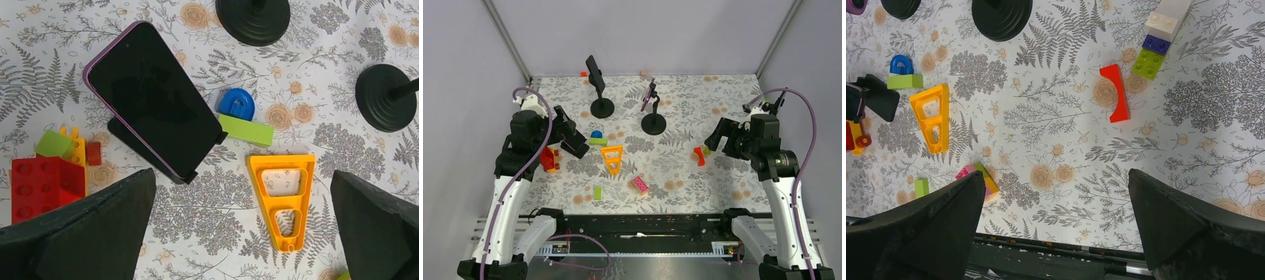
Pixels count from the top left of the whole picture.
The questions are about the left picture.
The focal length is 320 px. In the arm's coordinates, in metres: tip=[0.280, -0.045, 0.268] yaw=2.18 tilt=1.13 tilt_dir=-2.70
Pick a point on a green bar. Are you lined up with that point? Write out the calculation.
Green bar: pixel (250, 130)
Spot straight below the gripper: (174, 200)
Gap right in the image ≈ 0.087 m
Gap up in the image ≈ 0.087 m
Image right, in the arm's axes = (cos(yaw), sin(yaw)) = (cos(2.18), sin(2.18)) = (-0.572, 0.820)
Image up, in the arm's axes = (-sin(yaw), cos(yaw)) = (-0.820, -0.572)
Move = gap right × image right + gap up × image up = 0.087 × (-0.572, 0.820) + 0.087 × (-0.820, -0.572) = (-0.121, 0.022) m
New position = tip + move = (0.280, -0.045) + (-0.121, 0.022) = (0.159, -0.023) m
Length of the move = √((-0.121)² + 0.022²) = 0.123 m
Lined up (within 0.02 m)? 0.123 ≥ 0.02, so no
